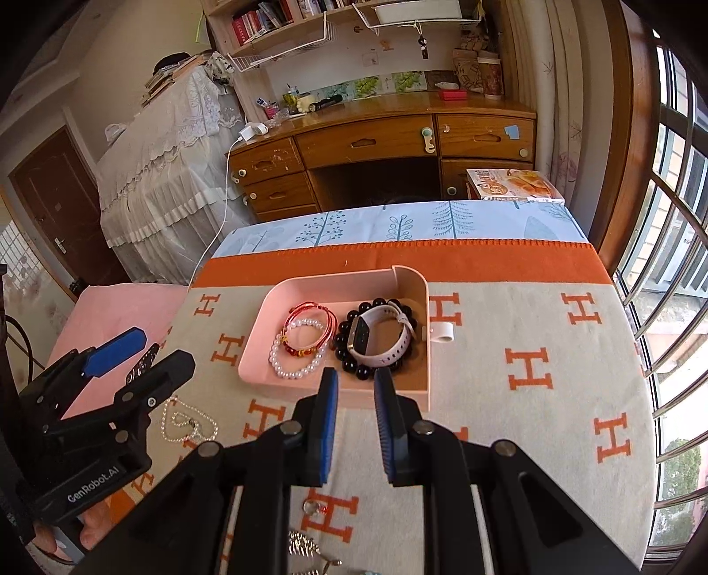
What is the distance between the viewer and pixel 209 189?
1005 millimetres

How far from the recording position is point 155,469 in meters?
0.225

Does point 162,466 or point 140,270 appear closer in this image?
point 162,466

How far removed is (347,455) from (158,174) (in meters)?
1.492

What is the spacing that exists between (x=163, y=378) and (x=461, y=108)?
0.910 m

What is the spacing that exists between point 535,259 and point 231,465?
361 millimetres

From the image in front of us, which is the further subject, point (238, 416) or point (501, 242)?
point (501, 242)

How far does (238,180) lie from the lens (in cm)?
100.7

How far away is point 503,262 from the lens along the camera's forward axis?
0.974 ft

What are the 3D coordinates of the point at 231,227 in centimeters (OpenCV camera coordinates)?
(-58.9, -37.1, 115.6)

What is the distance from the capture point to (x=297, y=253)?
0.407m

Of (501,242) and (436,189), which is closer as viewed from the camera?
(501,242)

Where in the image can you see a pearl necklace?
[188,422]

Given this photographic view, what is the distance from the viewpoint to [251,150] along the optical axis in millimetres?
887

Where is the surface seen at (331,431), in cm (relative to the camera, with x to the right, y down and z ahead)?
(-0.8, 4.2, 8.2)

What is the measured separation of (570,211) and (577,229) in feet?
1.981

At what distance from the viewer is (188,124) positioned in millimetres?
854

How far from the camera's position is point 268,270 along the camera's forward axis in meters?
0.400
